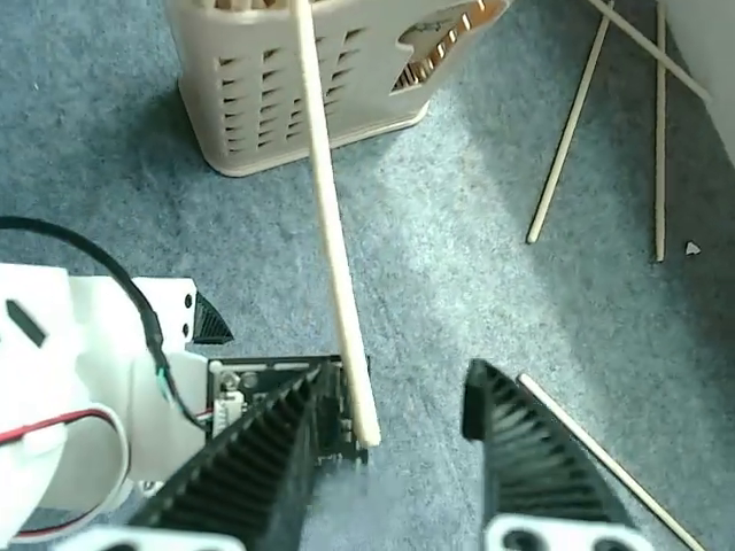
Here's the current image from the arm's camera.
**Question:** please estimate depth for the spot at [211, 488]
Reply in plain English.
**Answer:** The spot at [211, 488] has a depth from the camera of 8.6 centimeters.

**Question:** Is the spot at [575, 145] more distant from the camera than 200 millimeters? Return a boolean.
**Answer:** true

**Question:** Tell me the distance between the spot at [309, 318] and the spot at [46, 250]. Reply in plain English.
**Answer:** As the crow flies, the spot at [309, 318] to the spot at [46, 250] is 14.2 centimeters.

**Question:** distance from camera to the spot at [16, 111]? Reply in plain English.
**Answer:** The camera sees the spot at [16, 111] at a depth of 27.5 centimeters.

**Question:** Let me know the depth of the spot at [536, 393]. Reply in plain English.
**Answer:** The spot at [536, 393] is at a depth of 33.6 centimeters.

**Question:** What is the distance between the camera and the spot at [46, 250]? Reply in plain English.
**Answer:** In camera coordinates, the spot at [46, 250] has a depth of 27.3 centimeters.

